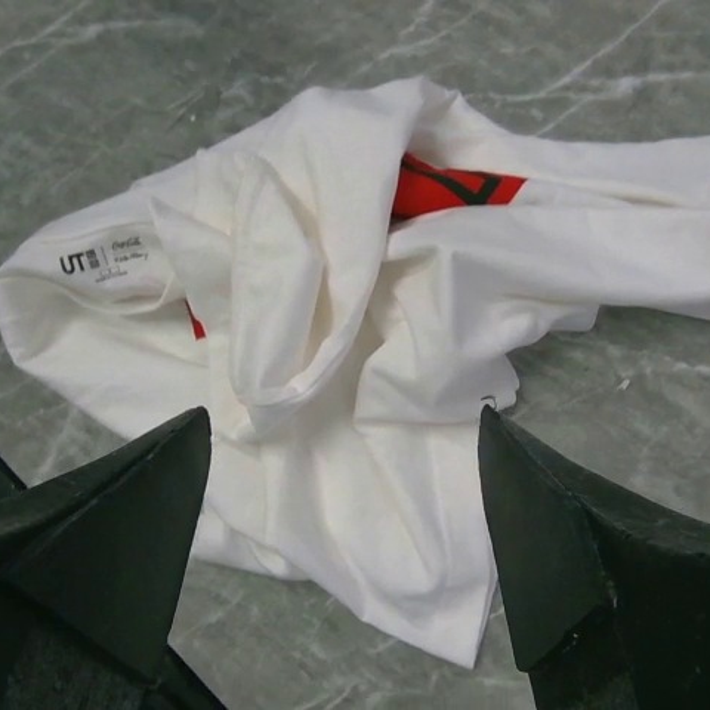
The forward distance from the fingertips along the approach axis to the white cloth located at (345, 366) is 0.115 m.
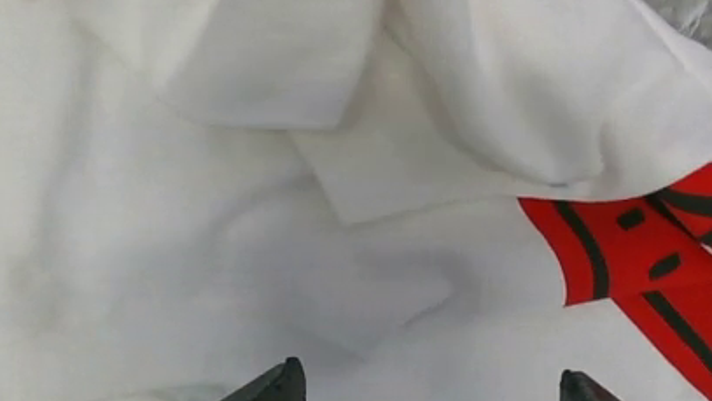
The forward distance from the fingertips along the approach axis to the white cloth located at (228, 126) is 0.076 m.
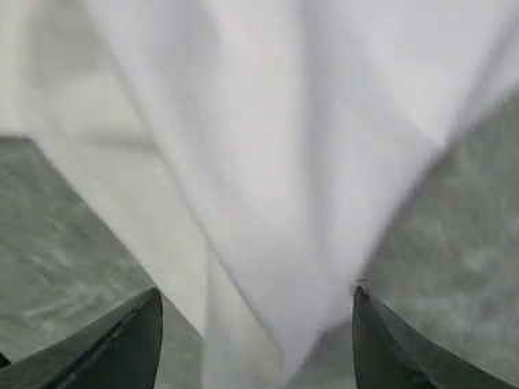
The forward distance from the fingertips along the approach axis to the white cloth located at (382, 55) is 0.145 m.
